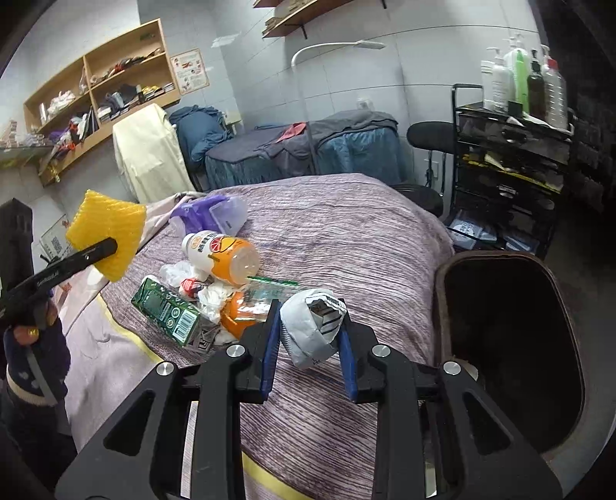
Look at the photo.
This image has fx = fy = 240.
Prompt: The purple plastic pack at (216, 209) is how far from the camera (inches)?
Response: around 13.8 inches

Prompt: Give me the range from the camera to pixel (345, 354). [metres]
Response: around 0.081 metres

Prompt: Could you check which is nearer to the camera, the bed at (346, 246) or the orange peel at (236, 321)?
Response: the orange peel

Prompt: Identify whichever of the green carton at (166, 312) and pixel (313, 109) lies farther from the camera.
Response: pixel (313, 109)

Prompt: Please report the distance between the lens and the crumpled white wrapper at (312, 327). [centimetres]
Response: around 8.9 centimetres

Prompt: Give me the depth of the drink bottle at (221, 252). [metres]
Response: around 0.278 metres

